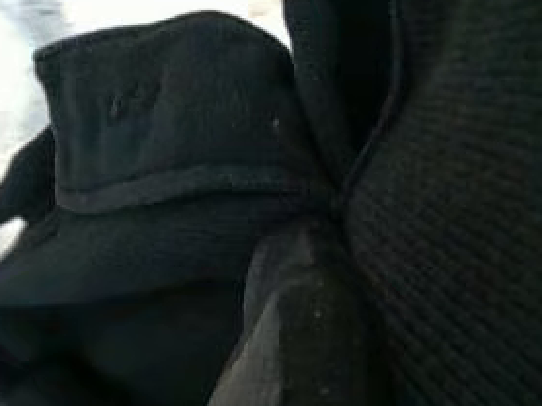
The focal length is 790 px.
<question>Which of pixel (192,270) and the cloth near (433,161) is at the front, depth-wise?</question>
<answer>The cloth near (433,161)</answer>
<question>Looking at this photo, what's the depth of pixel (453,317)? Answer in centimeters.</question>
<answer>About 6.3 cm</answer>
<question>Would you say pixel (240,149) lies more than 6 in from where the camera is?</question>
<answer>No</answer>
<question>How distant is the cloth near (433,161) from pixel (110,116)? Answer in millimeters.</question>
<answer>About 71 mm</answer>
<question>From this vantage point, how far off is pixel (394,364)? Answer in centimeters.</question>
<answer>About 6.6 cm</answer>
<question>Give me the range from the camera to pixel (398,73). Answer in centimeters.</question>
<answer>About 8.5 cm</answer>
